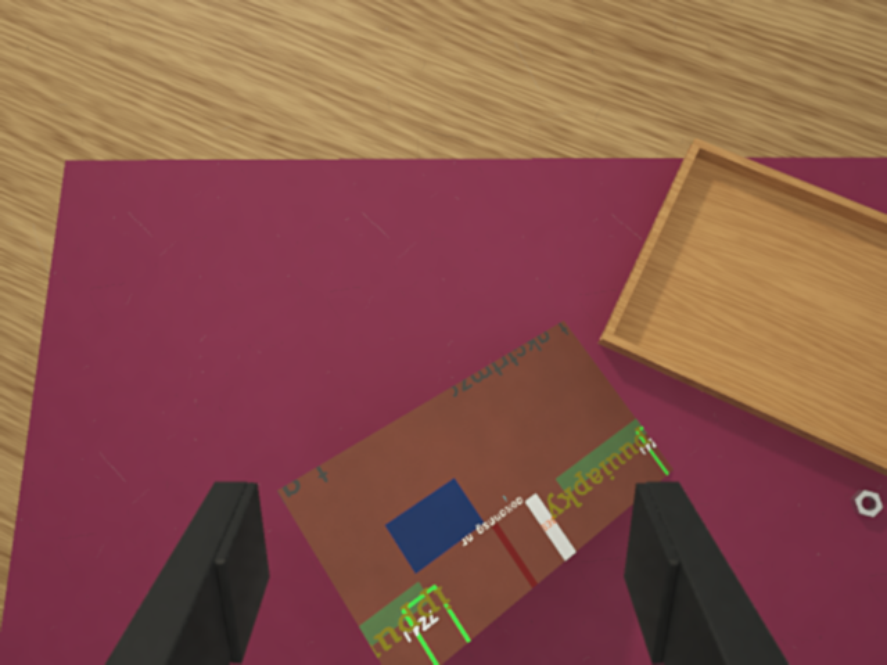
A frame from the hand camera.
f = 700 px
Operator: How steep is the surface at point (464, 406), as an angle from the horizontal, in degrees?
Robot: 28
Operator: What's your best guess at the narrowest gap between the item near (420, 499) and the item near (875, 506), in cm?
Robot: 10
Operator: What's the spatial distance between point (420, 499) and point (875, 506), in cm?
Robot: 26
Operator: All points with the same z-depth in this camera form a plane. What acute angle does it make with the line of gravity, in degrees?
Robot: 79
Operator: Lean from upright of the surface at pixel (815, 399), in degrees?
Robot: 90
